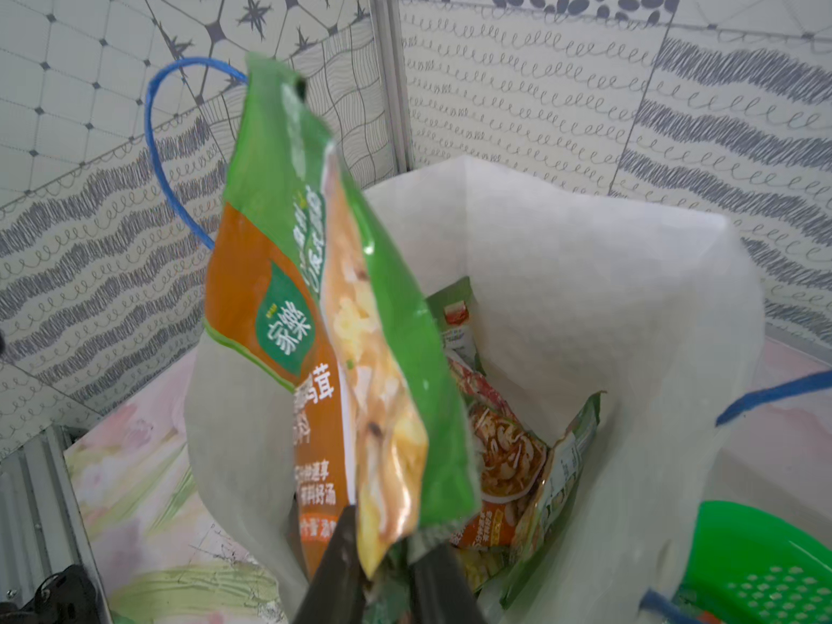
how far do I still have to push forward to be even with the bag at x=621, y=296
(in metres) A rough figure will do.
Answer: 0.17 m
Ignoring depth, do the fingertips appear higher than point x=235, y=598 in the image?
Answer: yes
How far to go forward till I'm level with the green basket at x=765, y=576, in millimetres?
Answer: 97 mm
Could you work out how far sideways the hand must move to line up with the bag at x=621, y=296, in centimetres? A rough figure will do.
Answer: right 17 cm
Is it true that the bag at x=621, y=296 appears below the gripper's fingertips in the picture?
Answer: no
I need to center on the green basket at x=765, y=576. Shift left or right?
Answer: right
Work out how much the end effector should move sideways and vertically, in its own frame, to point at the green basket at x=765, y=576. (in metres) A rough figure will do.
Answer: right 0.28 m and down 0.19 m
